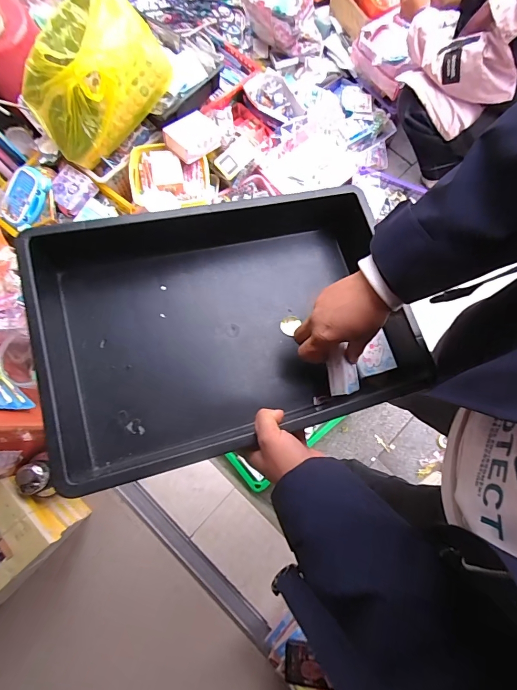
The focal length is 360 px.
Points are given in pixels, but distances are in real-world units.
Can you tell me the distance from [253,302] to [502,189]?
30.4cm

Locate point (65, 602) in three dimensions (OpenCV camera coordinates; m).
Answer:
(-0.603, 0.804, 1.134)

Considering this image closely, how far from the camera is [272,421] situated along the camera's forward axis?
1.231 ft

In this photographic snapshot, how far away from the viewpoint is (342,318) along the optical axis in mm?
385

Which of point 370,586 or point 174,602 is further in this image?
point 174,602

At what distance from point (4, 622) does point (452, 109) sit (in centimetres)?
189.8

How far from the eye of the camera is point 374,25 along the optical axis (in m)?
1.143

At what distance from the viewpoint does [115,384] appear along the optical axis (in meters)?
0.443

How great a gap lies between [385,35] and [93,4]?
2.813 ft

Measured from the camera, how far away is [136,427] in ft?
1.424

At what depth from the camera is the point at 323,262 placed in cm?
54.1

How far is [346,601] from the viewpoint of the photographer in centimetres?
26.7

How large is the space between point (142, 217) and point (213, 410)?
24.5cm

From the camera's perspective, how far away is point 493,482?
23.2 centimetres

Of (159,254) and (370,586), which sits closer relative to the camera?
(370,586)

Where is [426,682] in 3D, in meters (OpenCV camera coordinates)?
(0.098, 0.197, 0.213)

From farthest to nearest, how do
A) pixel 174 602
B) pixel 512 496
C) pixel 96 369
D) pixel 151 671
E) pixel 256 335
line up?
pixel 174 602, pixel 151 671, pixel 256 335, pixel 96 369, pixel 512 496

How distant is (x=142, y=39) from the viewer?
3.083ft

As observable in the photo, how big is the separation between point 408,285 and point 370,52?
1198 mm

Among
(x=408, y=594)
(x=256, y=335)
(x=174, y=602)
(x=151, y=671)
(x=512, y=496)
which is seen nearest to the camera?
(x=512, y=496)

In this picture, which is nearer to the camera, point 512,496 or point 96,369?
point 512,496

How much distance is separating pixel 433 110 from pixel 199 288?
93.5 centimetres

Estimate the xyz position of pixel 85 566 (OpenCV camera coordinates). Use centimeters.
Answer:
(-55.7, 71.1, 116.9)
